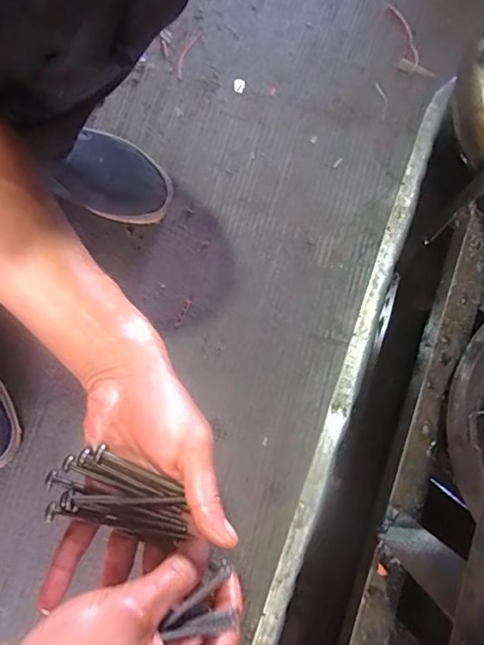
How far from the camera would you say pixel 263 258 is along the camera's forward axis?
1.997 feet

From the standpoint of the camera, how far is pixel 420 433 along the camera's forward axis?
0.39 m

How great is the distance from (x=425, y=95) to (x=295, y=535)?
568 millimetres

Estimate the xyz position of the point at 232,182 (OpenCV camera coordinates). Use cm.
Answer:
(-1.2, -18.0, 62.7)

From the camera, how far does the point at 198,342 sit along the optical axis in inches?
22.92

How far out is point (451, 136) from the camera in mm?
499

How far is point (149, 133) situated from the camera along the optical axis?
2.115 feet

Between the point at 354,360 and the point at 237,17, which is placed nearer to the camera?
the point at 354,360

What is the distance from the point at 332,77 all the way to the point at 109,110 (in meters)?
0.30

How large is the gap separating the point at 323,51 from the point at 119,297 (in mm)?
519

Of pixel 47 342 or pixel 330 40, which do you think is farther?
pixel 330 40

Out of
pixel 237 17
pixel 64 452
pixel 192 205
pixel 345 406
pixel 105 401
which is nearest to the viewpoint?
pixel 105 401

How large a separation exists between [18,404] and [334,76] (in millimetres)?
585

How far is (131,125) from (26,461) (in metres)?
0.44

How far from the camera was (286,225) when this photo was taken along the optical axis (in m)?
0.62

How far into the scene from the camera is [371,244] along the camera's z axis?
0.60 metres

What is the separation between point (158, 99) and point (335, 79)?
24.1 centimetres

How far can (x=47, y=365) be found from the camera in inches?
22.75

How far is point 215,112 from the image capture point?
65.3 centimetres

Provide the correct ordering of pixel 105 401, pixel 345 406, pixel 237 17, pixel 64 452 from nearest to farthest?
pixel 105 401 < pixel 345 406 < pixel 64 452 < pixel 237 17

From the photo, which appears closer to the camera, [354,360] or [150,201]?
[354,360]

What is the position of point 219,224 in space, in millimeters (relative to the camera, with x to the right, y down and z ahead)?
(-28, -124, 617)

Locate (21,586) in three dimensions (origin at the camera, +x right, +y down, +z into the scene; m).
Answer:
(-0.242, 0.290, 0.533)
